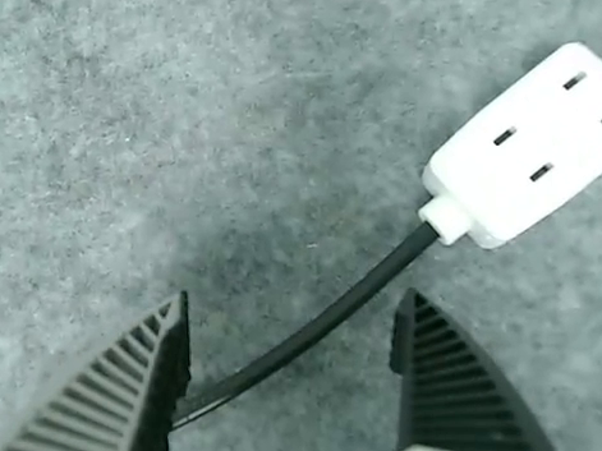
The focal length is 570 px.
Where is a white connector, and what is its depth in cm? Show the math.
Position in the image: (559, 129)
Edge pixels: (490, 103), (567, 200)
Apparent size = √((567 − 490)² + (200 − 103)²) = 124 px
Actual size ≈ 3.0 cm
Distance = focal length × actual size ÷ apparent size = 570 × 3.0 ÷ 124 = 13.8 cm
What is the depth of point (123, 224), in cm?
17.5
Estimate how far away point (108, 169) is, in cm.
18.0
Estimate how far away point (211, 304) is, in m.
0.165
